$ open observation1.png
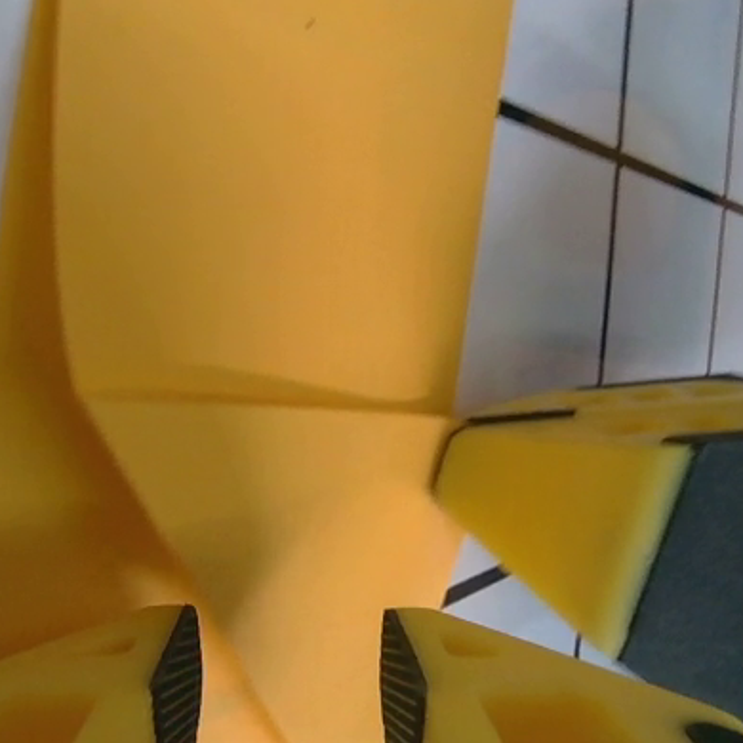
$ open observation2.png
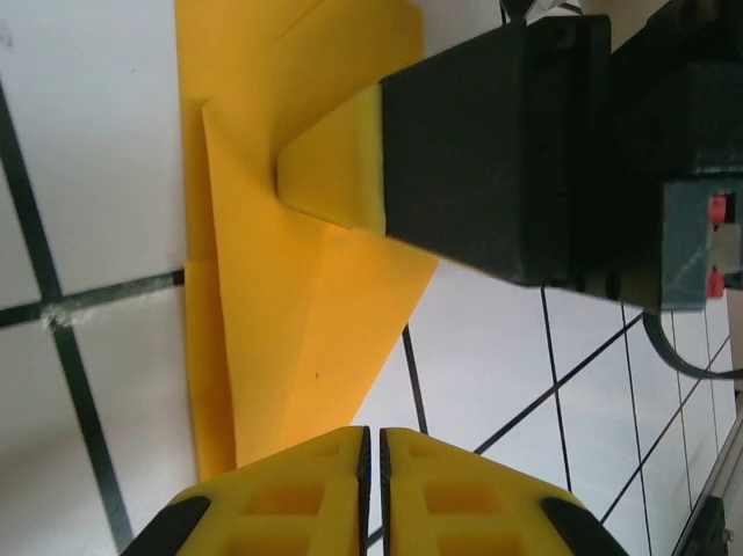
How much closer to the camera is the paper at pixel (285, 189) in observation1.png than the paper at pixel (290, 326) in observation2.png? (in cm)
2.3 cm
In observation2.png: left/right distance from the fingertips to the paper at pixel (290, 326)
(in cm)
left by 2.4 cm
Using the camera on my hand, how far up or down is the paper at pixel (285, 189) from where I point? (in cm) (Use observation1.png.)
up by 4.6 cm
